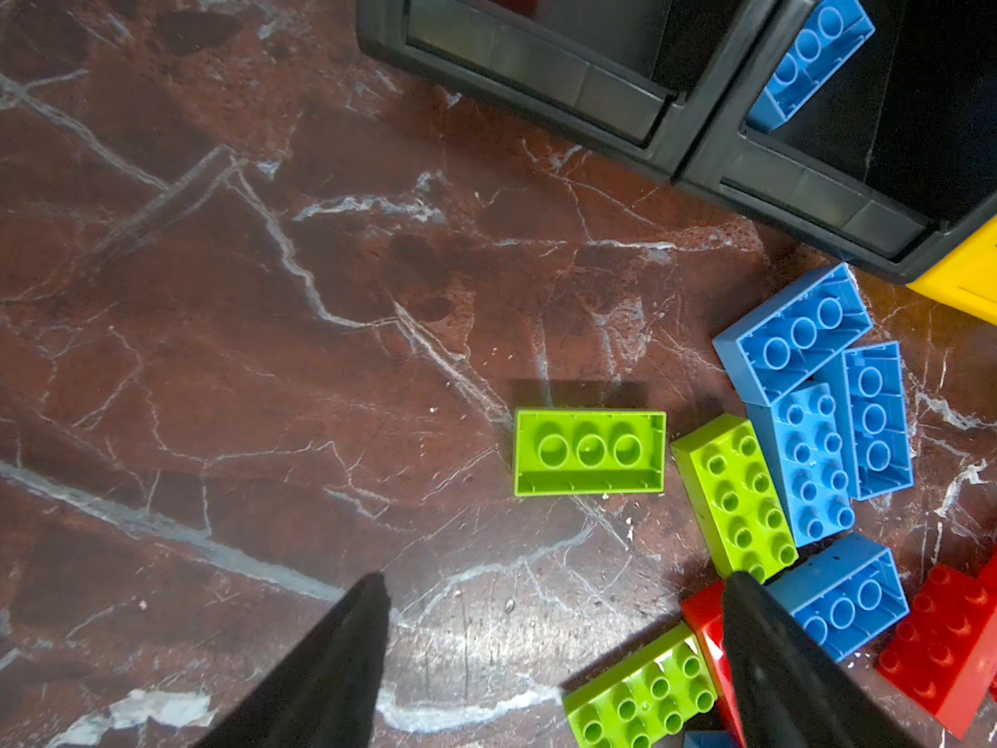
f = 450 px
If the lime green brick at pixel (717, 455) tows the small red plastic brick at pixel (942, 659) behind it, which way is the pair heading in the image, right or left? left
In a y-up frame laid over the photo, is the y component of the offset vector from the small red plastic brick at pixel (942, 659) toward the lime green brick at pixel (717, 455) positive or negative? positive
If a sheet were pulled sideways across the picture so it covered the small red plastic brick at pixel (942, 659) before the lime green brick at pixel (717, 455), which side would it come from, right or left? right
